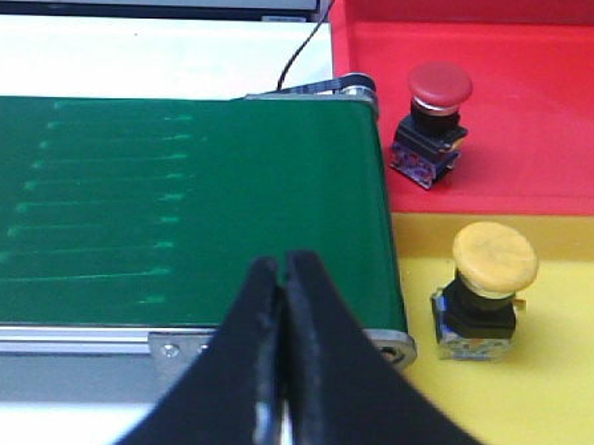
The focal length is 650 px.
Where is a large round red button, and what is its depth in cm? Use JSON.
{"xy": [439, 84], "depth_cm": 38.4}
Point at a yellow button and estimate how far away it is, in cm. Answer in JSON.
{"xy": [496, 259], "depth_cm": 29.4}
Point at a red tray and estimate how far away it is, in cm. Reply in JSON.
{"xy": [584, 116], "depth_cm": 48.0}
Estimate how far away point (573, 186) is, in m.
0.428
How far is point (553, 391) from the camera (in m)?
0.328
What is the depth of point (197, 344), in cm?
28.1
